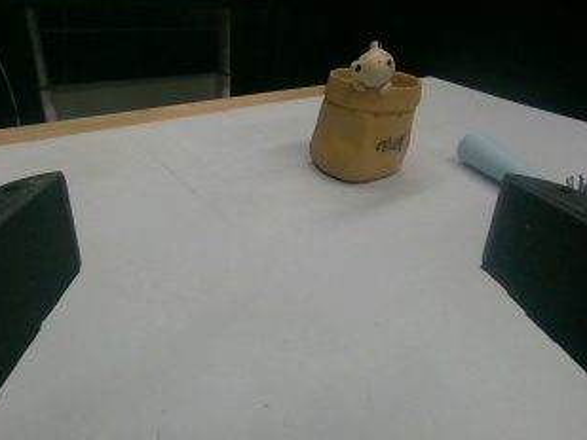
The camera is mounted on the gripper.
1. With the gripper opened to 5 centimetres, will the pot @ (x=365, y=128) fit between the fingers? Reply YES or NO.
NO
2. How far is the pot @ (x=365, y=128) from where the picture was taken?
31.4 centimetres
